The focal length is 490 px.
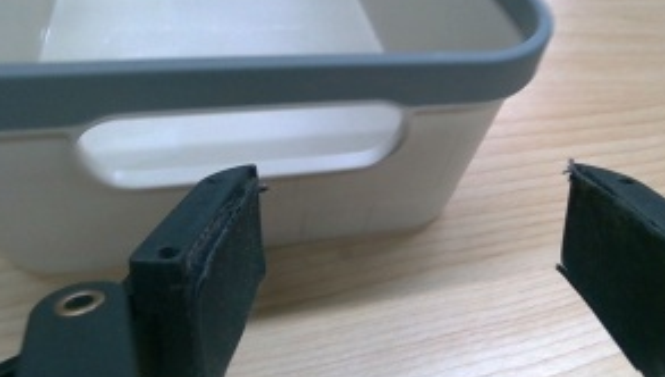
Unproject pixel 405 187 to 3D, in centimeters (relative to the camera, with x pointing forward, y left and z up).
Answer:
(17.2, -2.6, 0.0)

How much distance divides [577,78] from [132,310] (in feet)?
0.98

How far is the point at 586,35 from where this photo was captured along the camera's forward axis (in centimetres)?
33.0

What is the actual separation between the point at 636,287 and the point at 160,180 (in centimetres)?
11.6

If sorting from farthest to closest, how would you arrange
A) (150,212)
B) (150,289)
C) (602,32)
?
1. (602,32)
2. (150,212)
3. (150,289)

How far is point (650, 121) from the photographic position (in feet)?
0.89

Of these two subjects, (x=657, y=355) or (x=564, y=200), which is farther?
(x=564, y=200)

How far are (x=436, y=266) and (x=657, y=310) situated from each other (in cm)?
12.0

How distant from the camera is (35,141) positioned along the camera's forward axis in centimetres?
11.8

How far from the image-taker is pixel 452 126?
0.15m

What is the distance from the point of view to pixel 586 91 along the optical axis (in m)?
0.28

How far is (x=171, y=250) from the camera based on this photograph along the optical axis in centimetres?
7.1

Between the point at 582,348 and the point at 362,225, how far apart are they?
9.1cm

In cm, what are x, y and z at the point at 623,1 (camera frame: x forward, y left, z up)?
(37.5, -23.4, 15.1)

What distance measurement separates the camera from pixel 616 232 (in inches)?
3.25

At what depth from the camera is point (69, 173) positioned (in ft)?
0.42

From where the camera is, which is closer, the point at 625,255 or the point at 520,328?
the point at 625,255
